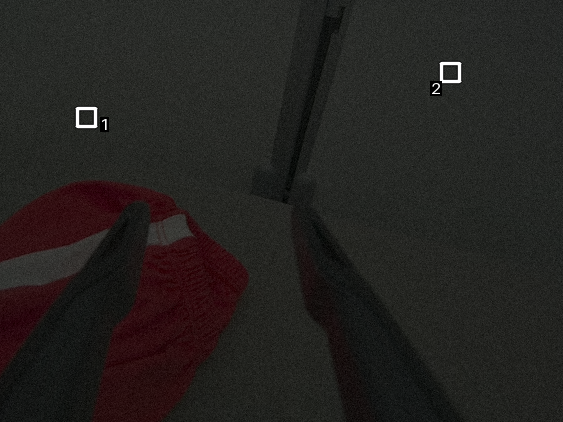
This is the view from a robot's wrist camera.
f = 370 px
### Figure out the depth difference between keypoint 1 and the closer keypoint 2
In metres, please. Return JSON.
{"answer_m": 0.139}

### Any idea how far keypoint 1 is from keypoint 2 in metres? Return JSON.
{"answer_m": 0.614}

